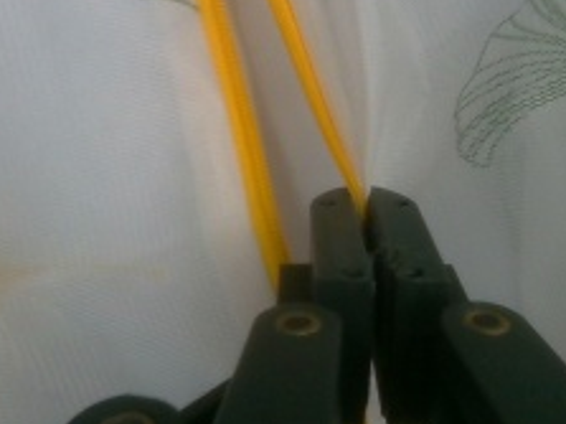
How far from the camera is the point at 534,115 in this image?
0.510 ft

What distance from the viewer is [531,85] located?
0.506ft

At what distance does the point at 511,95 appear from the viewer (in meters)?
0.15

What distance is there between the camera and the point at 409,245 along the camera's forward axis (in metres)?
0.09

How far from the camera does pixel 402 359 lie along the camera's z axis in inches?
3.07

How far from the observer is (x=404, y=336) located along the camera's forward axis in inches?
3.04

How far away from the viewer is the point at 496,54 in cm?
15.2

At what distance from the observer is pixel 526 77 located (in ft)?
0.51

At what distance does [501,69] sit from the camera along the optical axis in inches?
6.03
